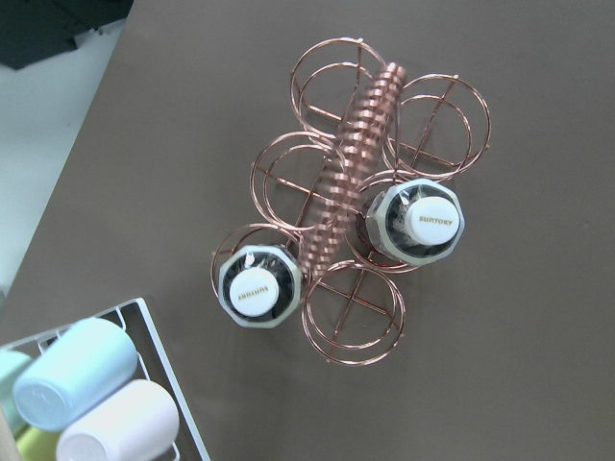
How far is point (485, 242) located from point (424, 361) (centimeters)? Say it as you would aloud.
Fourteen centimetres.
Taking depth into account, what's the distance between point (209, 389) and point (369, 320) (centimeters)? Say it as you would aloud.
Twenty centimetres.
What's the camera depth reading for point (209, 389) (centimeters)? Say it as you would aloud.
Fifty-one centimetres.
